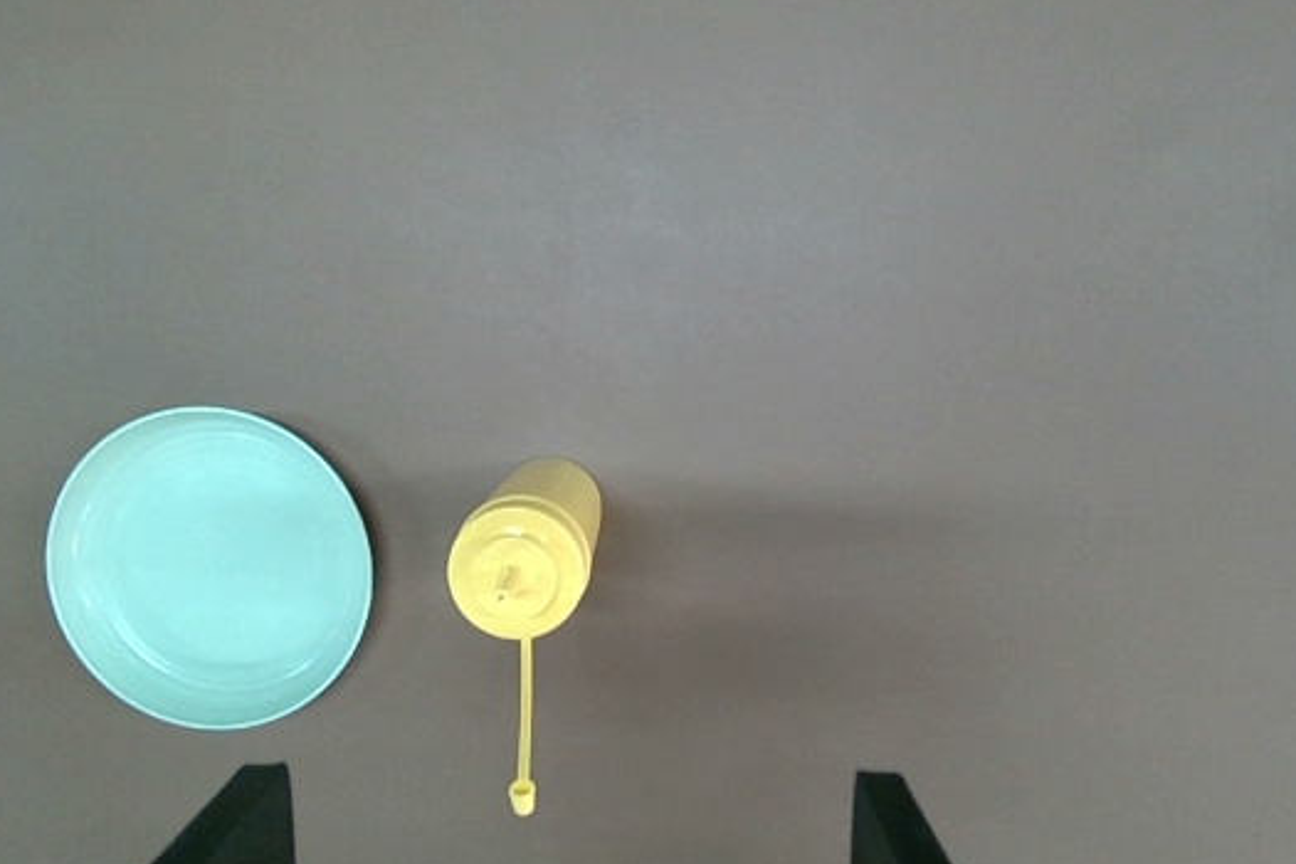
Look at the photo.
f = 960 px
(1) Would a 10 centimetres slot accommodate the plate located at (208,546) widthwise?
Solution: No.
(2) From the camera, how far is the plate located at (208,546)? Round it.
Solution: Roughly 59 centimetres.
